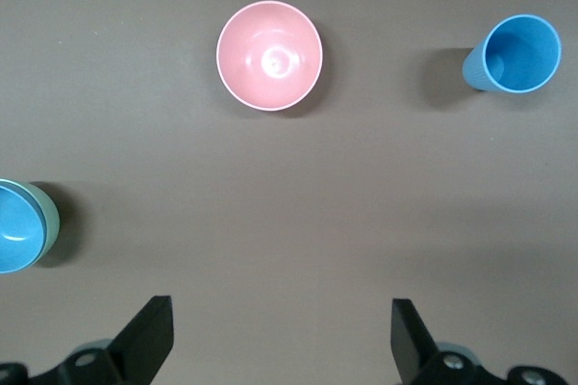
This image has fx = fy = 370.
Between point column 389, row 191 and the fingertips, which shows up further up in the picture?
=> point column 389, row 191
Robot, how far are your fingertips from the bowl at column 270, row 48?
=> 414 mm
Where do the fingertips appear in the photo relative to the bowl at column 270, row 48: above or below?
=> below
